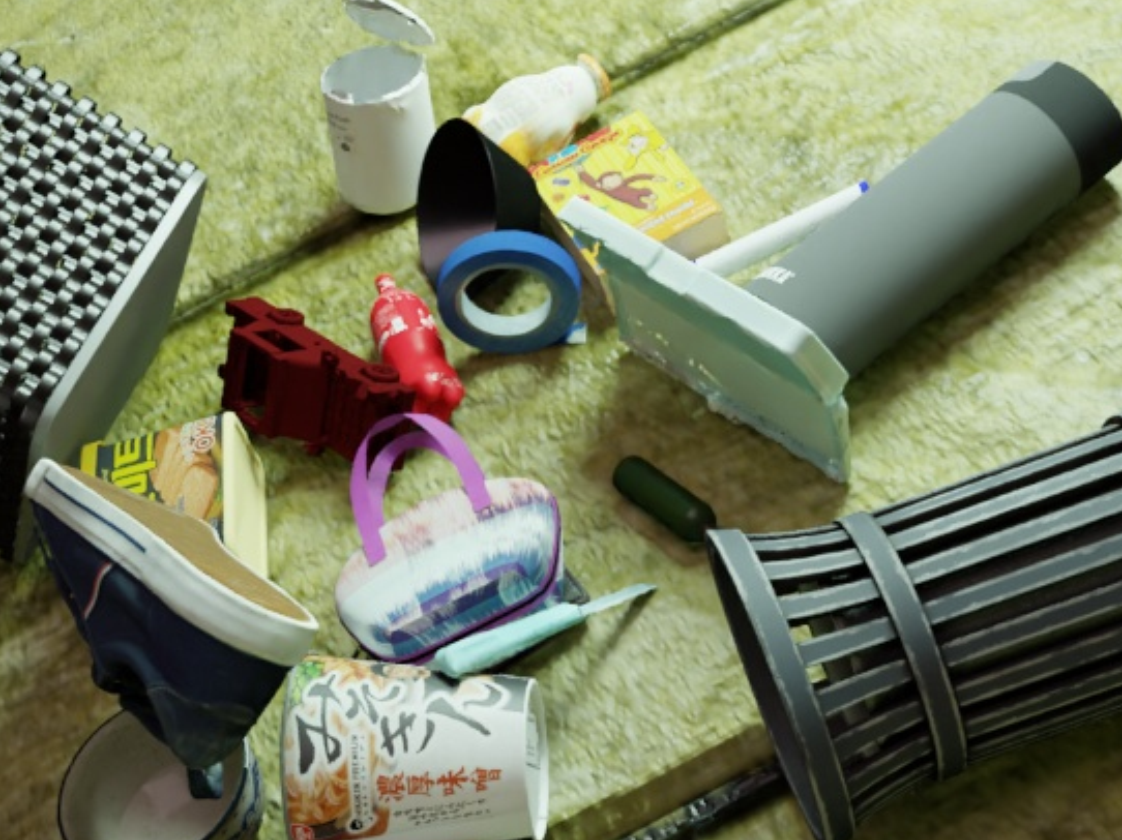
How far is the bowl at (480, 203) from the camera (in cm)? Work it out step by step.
Edges: (436, 131), (436, 294)
Physical size across the view ≈ 10.9 cm
Size in pixels = 294 − 131 = 163 px
Focal length ≈ 1900 px
Depth = focal length × physical size / size in pixels = 1900 × 10.9 / 163 = 127.1 cm
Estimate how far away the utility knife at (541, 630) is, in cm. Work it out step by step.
Edges: (432, 671), (653, 587)
Physical size across the view ≈ 12.8 cm
Size in pixels = √((653 − 432)² + (671 − 587)²) = 236 px
Depth = focal length × physical size / size in pixels = 1900 × 12.8 / 236 = 103.1 cm
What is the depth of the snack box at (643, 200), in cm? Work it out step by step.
Edges: (591, 317), (730, 233)
Physical size across the view ≈ 10.7 cm
Size in pixels = √((730 − 591)² + (317 − 233)²) = 162 px
Depth = focal length × physical size / size in pixels = 1900 × 10.7 / 162 = 125.5 cm
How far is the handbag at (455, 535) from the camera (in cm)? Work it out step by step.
Edges: (422, 413), (422, 663)
Physical size across the view ≈ 14.4 cm
Size in pixels = 663 − 413 = 250 px
Depth = focal length × physical size / size in pixels = 1900 × 14.4 / 250 = 109.4 cm
